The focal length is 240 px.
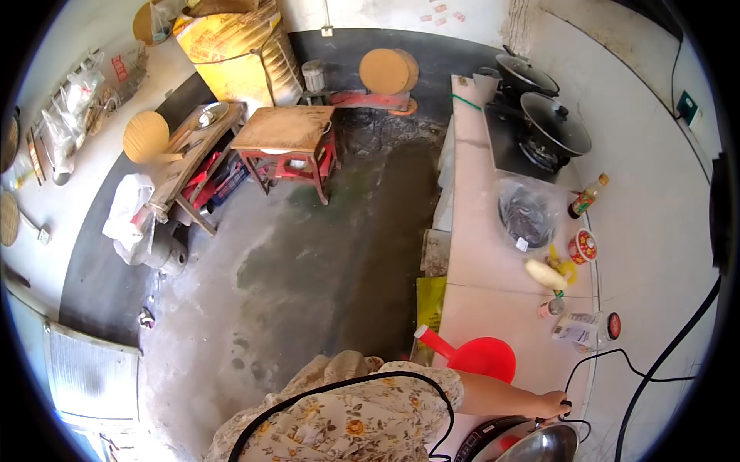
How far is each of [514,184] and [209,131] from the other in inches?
63.87

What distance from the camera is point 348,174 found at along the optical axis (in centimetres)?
181.6

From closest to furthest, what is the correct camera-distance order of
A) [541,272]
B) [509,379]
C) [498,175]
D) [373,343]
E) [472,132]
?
[509,379]
[541,272]
[498,175]
[472,132]
[373,343]

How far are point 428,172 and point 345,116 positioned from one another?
37.24 inches

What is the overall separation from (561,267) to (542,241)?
184mm

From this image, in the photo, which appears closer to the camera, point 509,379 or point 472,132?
point 509,379

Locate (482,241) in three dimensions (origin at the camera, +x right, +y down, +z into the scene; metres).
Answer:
(0.344, 0.077, 0.639)

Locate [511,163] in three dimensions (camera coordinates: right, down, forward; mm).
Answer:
(689, -247, 954)

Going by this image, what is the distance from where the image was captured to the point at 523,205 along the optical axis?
540mm

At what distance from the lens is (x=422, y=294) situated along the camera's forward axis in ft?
4.149

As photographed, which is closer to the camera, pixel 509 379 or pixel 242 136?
pixel 509 379

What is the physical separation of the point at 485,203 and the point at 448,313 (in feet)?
1.195

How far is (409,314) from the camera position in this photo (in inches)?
49.04

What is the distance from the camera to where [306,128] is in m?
1.240

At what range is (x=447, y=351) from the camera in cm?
45.6

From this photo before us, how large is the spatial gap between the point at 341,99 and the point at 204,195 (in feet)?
4.383

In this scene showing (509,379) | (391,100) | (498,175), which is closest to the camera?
(509,379)

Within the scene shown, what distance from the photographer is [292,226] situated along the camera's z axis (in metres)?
1.587

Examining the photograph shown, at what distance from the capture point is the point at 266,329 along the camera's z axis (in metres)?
1.245

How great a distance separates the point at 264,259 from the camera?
1.483 meters

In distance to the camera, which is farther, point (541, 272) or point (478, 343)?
point (541, 272)

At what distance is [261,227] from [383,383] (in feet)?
5.152

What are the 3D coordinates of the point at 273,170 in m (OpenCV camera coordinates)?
(-0.715, -0.347, 1.732)
